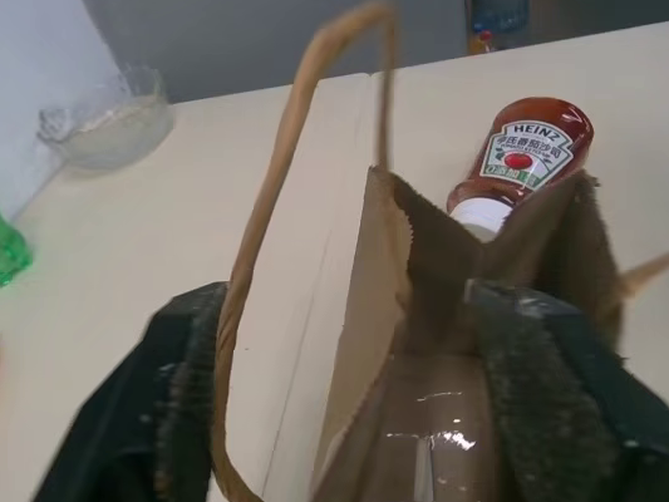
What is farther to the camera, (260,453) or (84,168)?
(84,168)

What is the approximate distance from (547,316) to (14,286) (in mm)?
525

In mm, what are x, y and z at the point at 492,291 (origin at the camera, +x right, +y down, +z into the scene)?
(30, 8, 95)

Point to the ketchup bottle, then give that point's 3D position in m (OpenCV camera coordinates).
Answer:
(521, 156), at (0.119, -0.061, 0.322)

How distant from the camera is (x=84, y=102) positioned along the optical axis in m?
0.68

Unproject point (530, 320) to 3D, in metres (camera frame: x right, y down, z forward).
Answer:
(0.031, 0.011, 0.081)

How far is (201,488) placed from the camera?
74 millimetres

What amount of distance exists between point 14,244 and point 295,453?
38.2 centimetres

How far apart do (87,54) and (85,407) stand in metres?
0.79

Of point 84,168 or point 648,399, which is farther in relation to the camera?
point 84,168

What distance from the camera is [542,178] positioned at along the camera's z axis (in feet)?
1.03

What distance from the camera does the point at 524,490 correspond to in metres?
0.07

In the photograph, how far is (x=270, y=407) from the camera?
0.977 ft

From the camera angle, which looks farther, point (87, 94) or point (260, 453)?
point (87, 94)

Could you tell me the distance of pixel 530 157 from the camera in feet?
1.05

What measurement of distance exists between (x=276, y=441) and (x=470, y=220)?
172mm

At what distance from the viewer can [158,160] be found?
1.933 feet

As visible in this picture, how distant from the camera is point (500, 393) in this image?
0.08 metres
